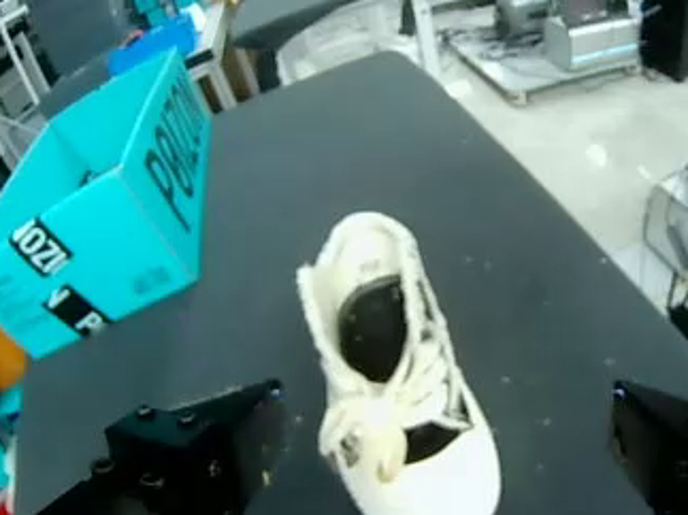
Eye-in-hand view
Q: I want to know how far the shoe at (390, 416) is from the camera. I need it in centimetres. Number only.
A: 23.2
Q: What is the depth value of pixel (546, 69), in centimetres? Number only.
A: 180.3
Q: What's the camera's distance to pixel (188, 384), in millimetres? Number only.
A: 391
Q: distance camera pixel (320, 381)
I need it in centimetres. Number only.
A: 35.0
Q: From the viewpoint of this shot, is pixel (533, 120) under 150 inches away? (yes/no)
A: Yes
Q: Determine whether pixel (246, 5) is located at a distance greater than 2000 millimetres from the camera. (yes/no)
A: No
